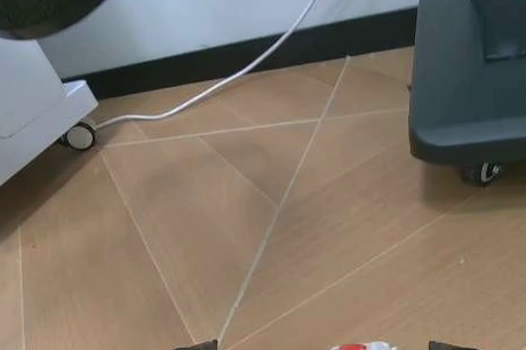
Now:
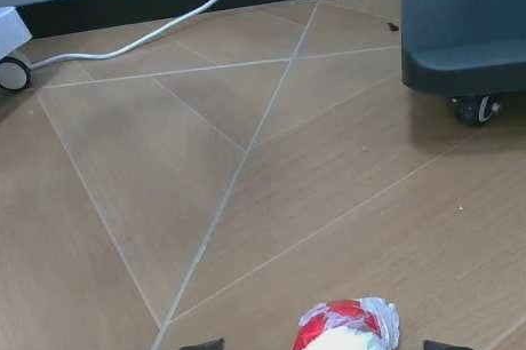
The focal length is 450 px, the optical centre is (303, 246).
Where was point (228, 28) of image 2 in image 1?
[265, 89]
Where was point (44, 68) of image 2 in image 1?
[107, 127]
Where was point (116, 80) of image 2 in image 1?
[167, 139]
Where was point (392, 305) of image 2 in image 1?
[395, 349]
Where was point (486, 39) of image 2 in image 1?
[480, 118]
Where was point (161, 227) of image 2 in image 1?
[207, 275]
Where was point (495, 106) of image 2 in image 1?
[496, 169]
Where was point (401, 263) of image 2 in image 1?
[408, 310]
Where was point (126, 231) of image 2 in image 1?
[177, 278]
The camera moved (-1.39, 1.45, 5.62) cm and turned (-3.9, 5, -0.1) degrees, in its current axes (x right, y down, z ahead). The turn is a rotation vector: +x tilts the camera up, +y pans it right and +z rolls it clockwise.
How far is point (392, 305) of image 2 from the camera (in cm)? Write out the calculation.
In image 1: (395, 349)
Lens distortion: small
Corrected for the turn = (395, 349) rotated by (3.9, -5, 0.1) degrees = (354, 316)
Disparity in x = 354 − 392 = -38 px
Pixels from centre = 354 − 303 = 51 px
Depth = (focal length × move right − pixels from centre × move ahead) ÷ disparity = (450 × (-1.39) − 51 × 5.62) ÷ (-38) = (-625.5 − 286.62) ÷ (-38) = -912.12 ÷ (-38) = 24.0 cm
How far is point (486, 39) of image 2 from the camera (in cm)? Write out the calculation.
In image 1: (480, 118)
Lens distortion: small
Corrected for the turn = (480, 118) rotated by (3.9, -5, 0.1) degrees = (440, 89)
Disparity in y = 89 − 39 = 50 px
Pixels from centre = 89 − 246 = -157 px
Depth = (focal length × move down − pixels from centre × move ahead) ÷ disparity = (450 × 1.45 − (-157) × 5.62) ÷ 50 = (652.5 − (-882.34)) ÷ 50 = 1534.84 ÷ 50 = 30.7 cm
